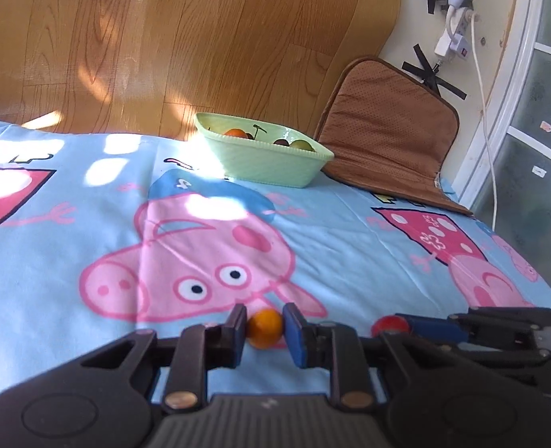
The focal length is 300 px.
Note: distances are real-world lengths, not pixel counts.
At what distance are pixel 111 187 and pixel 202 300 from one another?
164 millimetres

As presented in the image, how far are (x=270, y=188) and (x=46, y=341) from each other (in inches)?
11.31

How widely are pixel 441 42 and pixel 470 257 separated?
1.515 feet

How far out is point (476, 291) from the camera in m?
0.286

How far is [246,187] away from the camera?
339 mm

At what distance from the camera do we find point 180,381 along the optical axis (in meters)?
0.064

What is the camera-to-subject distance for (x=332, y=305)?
0.674 ft

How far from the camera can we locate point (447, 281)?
11.21 inches

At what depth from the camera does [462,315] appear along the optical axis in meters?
0.165

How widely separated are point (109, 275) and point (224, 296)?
0.077m

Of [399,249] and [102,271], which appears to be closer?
[102,271]

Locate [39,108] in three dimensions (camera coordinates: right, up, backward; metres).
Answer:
(-0.395, 0.204, -0.358)

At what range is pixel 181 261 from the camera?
0.202m

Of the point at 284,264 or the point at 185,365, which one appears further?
the point at 284,264

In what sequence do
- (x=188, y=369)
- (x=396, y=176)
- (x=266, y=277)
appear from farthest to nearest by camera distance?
(x=396, y=176) > (x=266, y=277) > (x=188, y=369)

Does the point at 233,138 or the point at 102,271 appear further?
the point at 233,138

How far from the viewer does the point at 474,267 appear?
1.110 feet

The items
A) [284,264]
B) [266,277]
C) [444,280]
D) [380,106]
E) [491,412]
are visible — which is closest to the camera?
[491,412]

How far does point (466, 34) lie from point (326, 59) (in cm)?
36.5

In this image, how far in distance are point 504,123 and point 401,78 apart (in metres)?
0.367

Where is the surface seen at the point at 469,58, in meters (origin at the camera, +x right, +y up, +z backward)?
(0.476, 0.416, -0.534)

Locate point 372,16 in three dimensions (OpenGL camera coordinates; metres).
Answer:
(0.174, 0.372, -0.416)

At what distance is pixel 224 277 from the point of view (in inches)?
7.89
